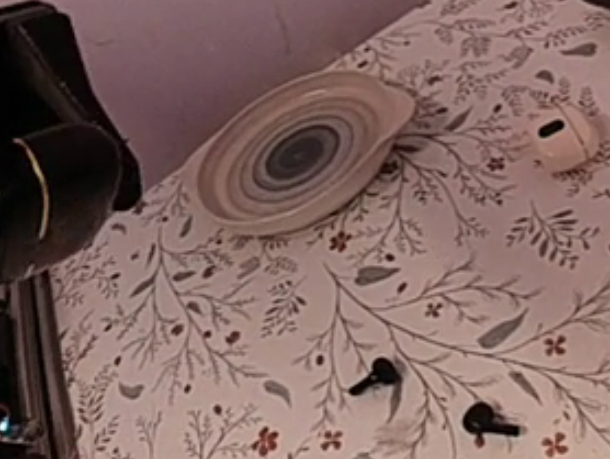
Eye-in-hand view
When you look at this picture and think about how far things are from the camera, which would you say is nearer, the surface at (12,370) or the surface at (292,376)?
the surface at (292,376)

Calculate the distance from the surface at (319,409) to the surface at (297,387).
25 mm

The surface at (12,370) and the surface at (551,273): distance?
451 mm

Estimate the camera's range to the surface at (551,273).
437 mm

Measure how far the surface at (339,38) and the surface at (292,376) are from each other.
445 mm

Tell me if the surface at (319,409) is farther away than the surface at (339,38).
nope

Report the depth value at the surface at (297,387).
473 mm

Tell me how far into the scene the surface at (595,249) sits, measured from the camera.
432 mm

